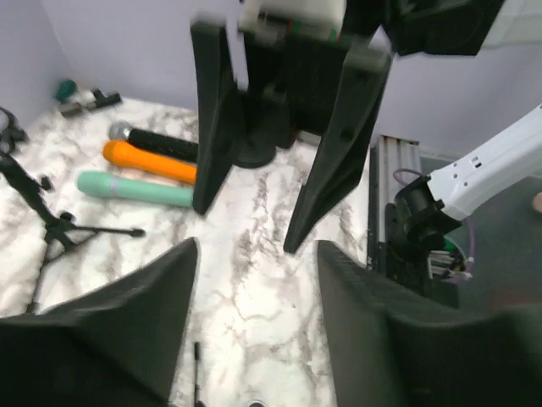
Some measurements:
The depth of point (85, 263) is 20 inches.
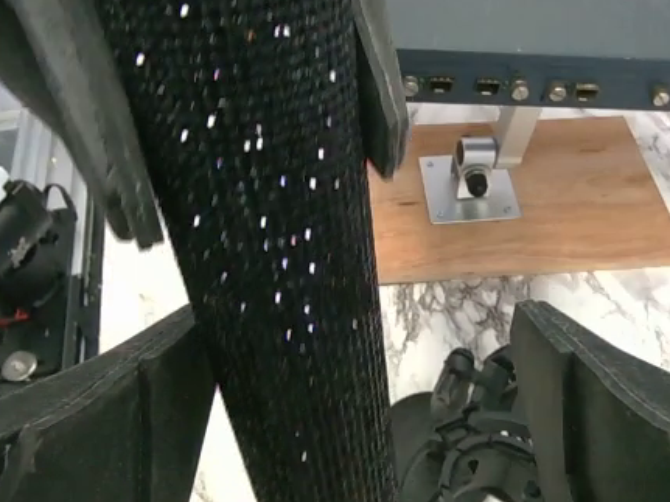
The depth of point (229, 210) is 4 inches.
